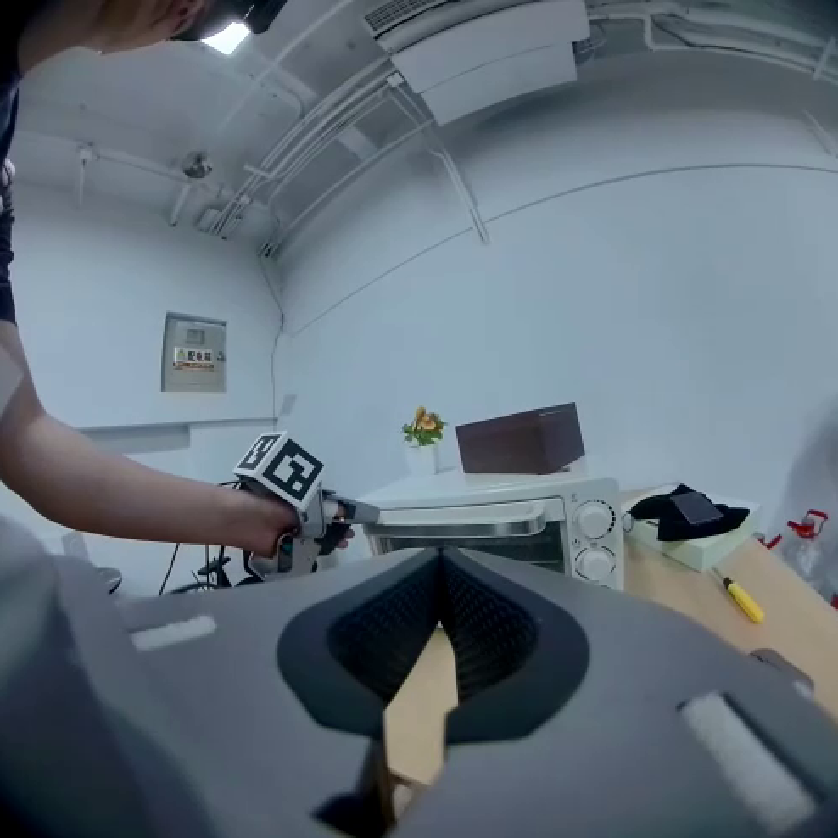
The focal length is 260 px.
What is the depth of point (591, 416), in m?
0.97
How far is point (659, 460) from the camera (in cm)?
85.7
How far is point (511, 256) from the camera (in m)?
1.07
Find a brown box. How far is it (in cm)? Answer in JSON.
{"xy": [533, 441], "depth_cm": 37.1}
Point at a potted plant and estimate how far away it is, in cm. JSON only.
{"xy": [423, 433], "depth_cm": 56.5}
